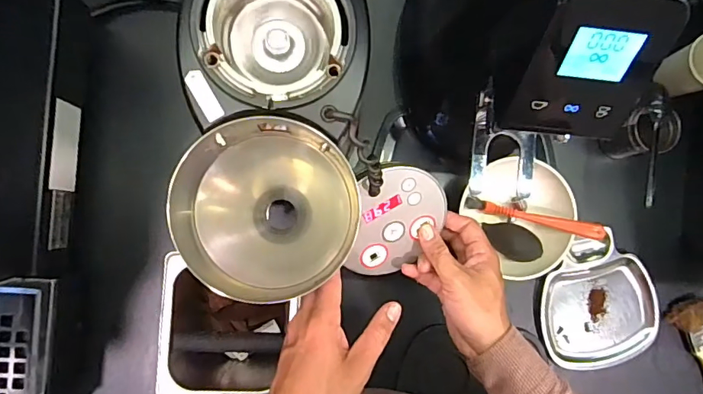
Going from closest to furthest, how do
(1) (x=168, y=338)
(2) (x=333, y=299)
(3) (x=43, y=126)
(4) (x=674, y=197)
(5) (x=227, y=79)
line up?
(5) (x=227, y=79)
(2) (x=333, y=299)
(3) (x=43, y=126)
(1) (x=168, y=338)
(4) (x=674, y=197)

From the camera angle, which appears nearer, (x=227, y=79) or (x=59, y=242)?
(x=227, y=79)

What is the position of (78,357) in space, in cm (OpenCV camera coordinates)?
(-30.7, 18.1, 54.1)

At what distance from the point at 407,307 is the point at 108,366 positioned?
0.37 metres

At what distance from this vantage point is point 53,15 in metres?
0.48

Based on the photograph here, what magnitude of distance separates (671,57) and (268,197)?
514 millimetres

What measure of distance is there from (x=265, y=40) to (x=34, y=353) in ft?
1.26

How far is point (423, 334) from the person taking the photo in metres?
0.59

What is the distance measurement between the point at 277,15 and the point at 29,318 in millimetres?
385

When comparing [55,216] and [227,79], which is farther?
[55,216]

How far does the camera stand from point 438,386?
1.877 feet

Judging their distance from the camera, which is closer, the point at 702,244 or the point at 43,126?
the point at 43,126

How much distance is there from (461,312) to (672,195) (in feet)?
1.32

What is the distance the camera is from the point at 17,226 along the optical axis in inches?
17.95

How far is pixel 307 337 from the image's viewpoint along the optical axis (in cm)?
38.1

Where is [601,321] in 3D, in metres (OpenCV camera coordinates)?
(0.335, 0.166, 0.610)

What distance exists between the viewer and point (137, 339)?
22.71 inches

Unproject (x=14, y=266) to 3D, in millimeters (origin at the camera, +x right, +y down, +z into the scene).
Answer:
(-312, 65, 453)

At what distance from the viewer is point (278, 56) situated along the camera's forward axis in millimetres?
342

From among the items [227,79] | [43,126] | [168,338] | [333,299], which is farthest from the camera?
[168,338]

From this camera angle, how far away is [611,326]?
1.996ft

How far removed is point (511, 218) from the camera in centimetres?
58.2

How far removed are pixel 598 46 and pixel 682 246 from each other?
1.524 ft
